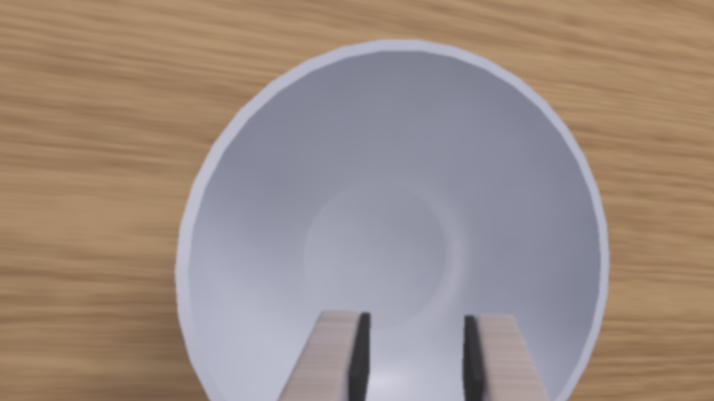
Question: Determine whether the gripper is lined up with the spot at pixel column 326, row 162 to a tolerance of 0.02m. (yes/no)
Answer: no

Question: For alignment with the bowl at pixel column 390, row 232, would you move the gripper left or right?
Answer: left

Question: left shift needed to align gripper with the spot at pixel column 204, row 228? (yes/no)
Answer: yes

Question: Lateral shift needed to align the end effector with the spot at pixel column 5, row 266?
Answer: 0.119m left

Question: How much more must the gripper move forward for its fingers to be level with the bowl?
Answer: about 0.107m

